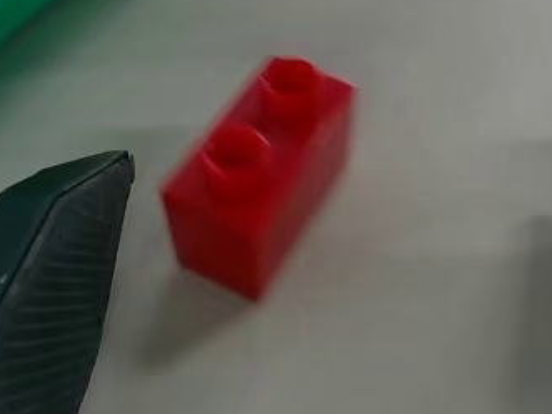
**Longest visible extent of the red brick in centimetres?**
Approx. 4.0 cm

